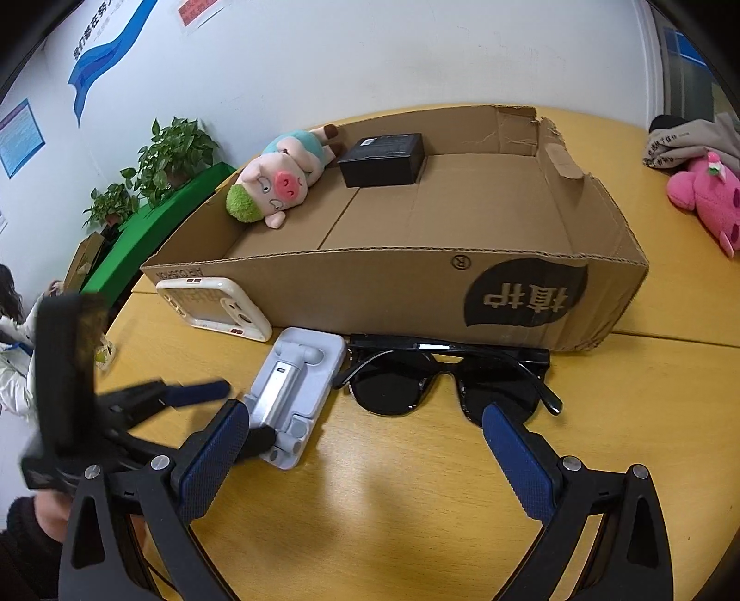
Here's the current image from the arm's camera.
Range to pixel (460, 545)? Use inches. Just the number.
4.6
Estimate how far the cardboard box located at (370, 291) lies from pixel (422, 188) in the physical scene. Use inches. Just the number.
8.9
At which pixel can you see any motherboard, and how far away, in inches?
motherboard not found
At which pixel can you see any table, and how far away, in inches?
(393, 485), 5.9 inches
